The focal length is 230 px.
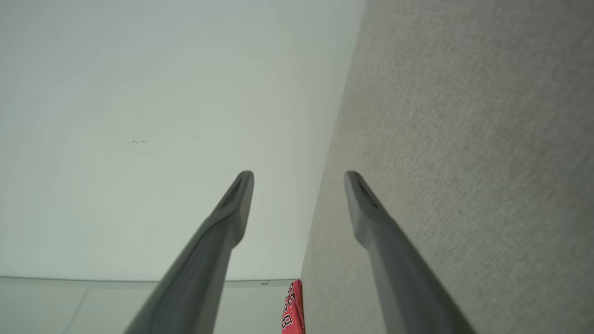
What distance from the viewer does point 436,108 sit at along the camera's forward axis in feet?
0.522

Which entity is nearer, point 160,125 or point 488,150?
point 488,150

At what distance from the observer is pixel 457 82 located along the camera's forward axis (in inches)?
5.60

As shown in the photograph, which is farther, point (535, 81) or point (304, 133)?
point (304, 133)

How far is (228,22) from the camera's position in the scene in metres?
0.505

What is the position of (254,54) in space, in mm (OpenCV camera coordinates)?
(-100, -268, 544)

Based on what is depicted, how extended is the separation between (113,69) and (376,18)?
0.619 m

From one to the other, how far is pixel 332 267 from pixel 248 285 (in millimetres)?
882

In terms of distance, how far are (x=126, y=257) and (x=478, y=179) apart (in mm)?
1232

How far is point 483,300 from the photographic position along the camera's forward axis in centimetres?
12.1

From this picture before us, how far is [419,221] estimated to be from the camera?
170mm

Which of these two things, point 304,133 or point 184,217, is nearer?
point 304,133

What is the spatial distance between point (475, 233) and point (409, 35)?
0.168 meters

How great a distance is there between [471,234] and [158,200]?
0.881 metres

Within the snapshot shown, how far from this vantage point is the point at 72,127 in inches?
24.32

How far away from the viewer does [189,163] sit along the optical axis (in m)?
0.704

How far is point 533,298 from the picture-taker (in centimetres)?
9.8

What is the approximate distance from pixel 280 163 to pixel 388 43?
528 millimetres

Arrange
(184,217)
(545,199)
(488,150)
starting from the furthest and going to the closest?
(184,217) → (488,150) → (545,199)

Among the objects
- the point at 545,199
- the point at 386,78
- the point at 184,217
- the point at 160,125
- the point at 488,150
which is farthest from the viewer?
the point at 184,217

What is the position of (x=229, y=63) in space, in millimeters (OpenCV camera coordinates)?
(-164, -249, 553)

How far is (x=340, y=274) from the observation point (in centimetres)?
32.1

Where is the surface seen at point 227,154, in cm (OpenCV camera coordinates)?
(-21.1, -3.3, 69.4)
